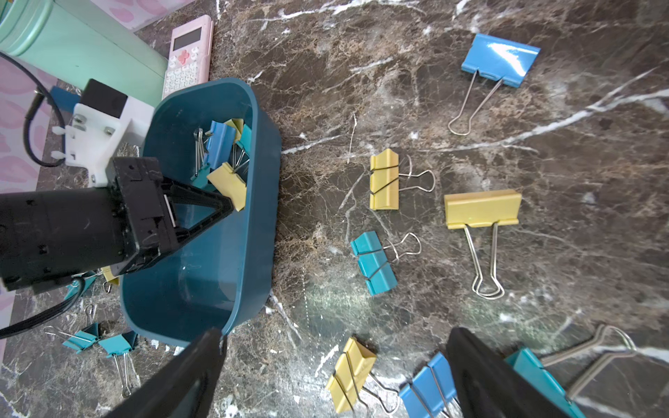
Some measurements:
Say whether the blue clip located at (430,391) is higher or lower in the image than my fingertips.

Lower.

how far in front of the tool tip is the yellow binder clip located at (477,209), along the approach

~11cm.

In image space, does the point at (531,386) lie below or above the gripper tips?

Below.

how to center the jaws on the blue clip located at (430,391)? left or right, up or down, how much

8cm right, 11cm down.

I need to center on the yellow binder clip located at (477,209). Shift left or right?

Right.

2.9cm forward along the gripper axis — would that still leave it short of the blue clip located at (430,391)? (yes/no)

Yes.

